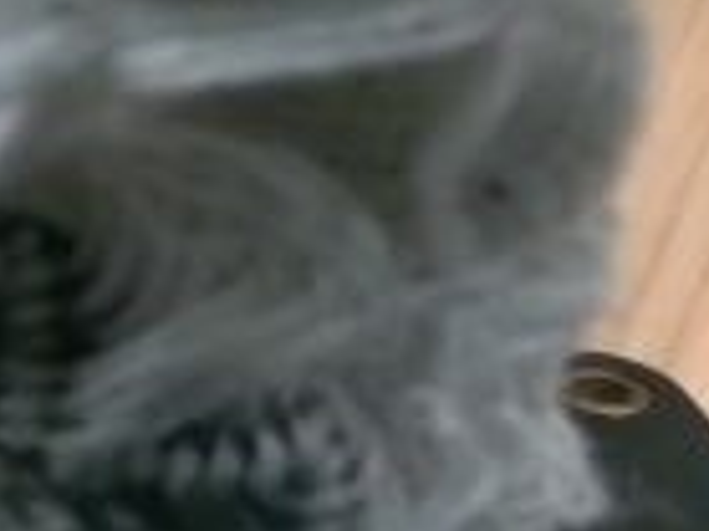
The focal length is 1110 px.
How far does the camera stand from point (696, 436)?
83mm

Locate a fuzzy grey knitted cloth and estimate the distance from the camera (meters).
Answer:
(73, 211), 0.050 meters

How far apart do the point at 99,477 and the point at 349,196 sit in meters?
0.019

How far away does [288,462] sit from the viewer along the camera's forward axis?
0.057 meters

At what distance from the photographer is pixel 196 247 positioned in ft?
0.173

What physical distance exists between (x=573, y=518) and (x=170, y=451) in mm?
26

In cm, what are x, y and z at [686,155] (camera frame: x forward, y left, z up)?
(12.4, -3.3, 1.1)

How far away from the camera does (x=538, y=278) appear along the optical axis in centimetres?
6.0

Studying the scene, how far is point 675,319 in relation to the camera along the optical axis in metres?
0.116

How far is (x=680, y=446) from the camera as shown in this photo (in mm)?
81

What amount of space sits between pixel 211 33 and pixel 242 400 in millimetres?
18

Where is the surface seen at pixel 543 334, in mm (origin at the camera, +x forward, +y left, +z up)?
(62, -10, -4)

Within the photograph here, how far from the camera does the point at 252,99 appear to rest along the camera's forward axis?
0.166 feet

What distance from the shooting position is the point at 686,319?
0.116 m
